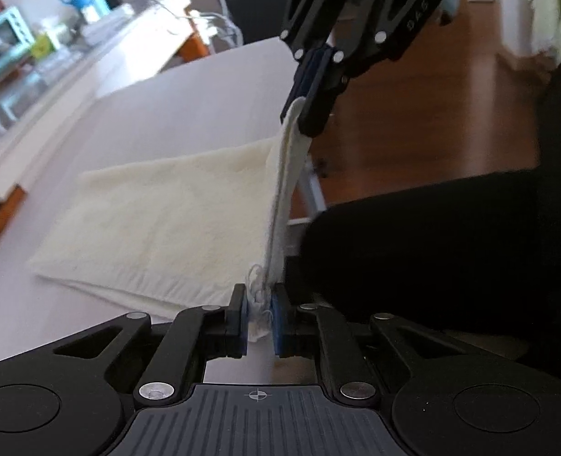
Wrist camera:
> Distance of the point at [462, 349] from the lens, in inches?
2.9 inches
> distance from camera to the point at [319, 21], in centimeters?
19.3 centimeters
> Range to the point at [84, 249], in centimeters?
26.3 centimeters
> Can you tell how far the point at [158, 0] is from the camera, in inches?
28.7 inches
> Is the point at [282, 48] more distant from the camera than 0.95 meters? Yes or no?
no
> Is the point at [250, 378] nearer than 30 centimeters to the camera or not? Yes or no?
yes
